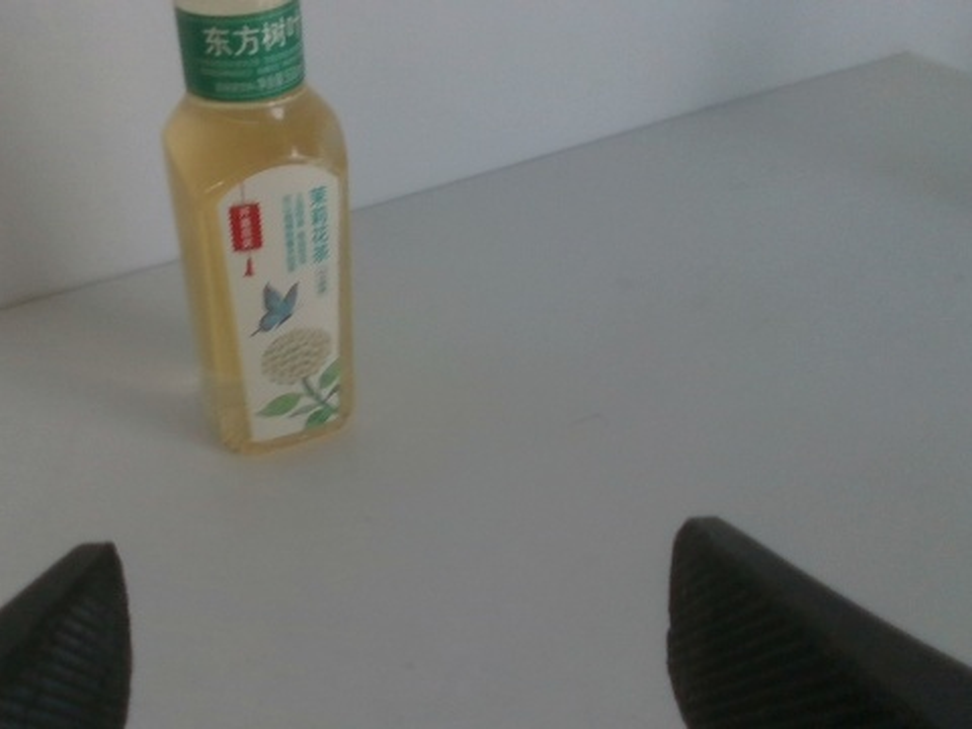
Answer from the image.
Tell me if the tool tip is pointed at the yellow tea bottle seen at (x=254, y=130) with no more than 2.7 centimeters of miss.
no

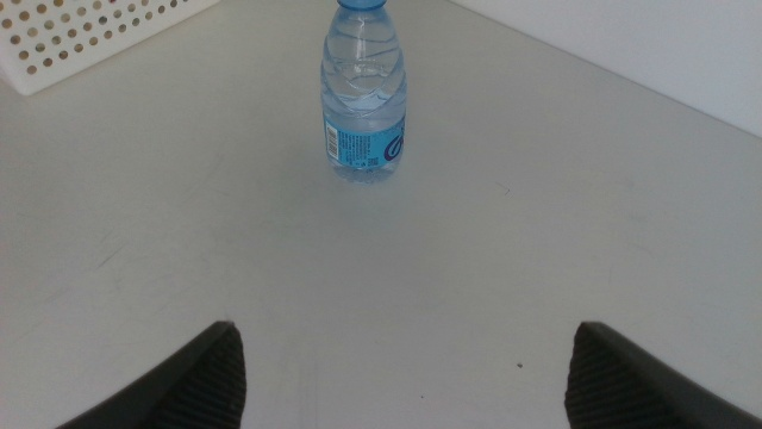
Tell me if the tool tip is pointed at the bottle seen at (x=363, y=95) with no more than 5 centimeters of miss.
yes

